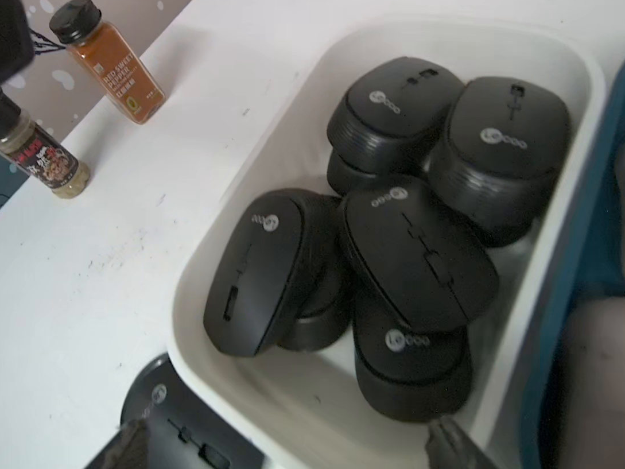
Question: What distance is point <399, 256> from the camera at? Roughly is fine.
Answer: About 7 inches.

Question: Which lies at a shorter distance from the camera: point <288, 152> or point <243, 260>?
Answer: Looks like point <243, 260>.

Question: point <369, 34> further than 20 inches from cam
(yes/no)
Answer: No.

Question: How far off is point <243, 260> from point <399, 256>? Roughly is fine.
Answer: That's roughly 3 inches.

